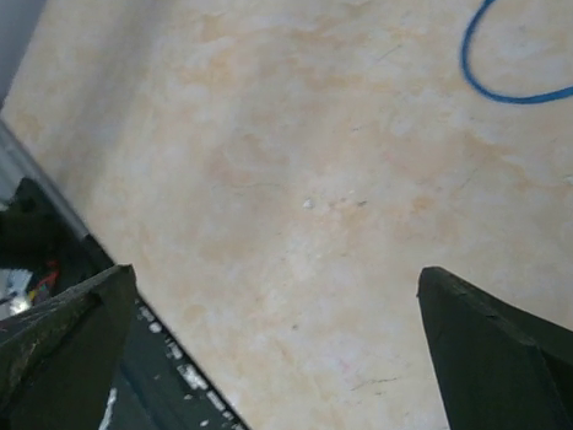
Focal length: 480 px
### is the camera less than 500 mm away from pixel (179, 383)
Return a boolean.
true

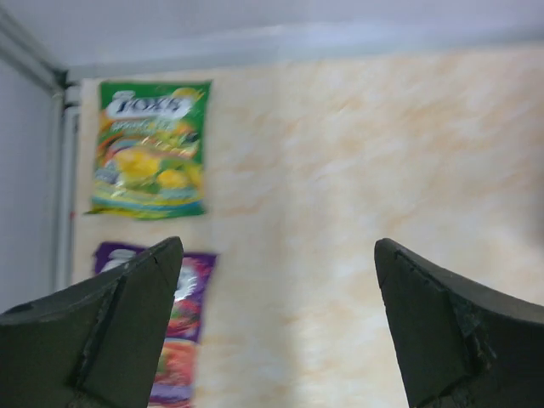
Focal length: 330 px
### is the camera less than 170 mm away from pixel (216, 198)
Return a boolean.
false

